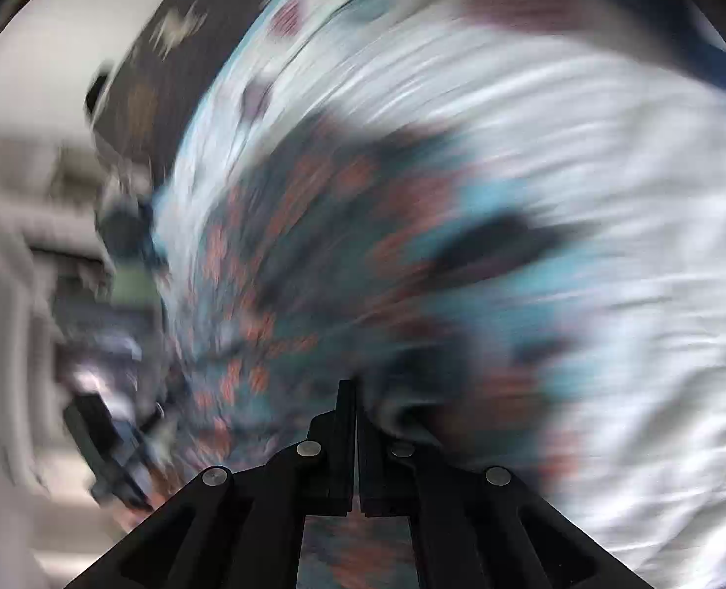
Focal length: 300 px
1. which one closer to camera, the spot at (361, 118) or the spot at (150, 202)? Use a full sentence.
Out of the spot at (361, 118) and the spot at (150, 202), closest to the camera is the spot at (361, 118).
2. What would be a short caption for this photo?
Robot gripper above rumpled patterned cloth
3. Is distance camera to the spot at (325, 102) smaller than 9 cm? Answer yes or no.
No.
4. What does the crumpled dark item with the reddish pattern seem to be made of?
Soft fabric
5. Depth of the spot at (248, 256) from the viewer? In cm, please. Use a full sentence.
The spot at (248, 256) appears at a camera distance of 20.0 cm.
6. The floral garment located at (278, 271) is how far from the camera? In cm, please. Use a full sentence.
In camera coordinates, the floral garment located at (278, 271) has a depth of 17.0 cm.
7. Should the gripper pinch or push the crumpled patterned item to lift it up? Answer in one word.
Pinch
